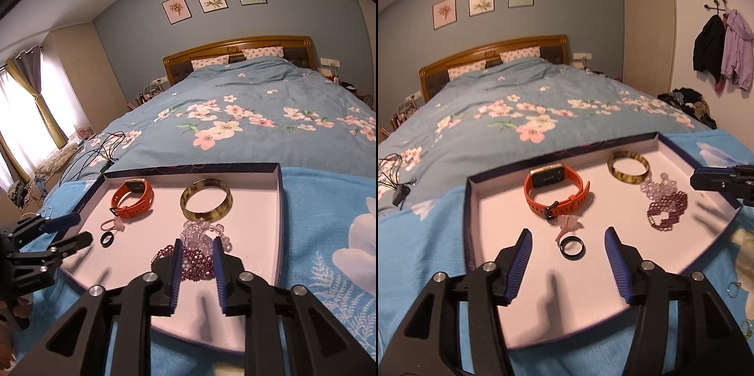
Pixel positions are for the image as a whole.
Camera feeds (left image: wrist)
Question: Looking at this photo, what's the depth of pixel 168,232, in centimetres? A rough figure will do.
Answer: 20 centimetres

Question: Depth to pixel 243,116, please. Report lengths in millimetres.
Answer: 537 millimetres

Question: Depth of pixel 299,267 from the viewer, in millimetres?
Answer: 118 millimetres

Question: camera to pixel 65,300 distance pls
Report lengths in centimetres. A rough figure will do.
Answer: 16 centimetres

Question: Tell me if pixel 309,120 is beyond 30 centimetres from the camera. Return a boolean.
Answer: True

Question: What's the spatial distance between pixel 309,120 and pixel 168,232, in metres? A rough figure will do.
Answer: 0.59 metres

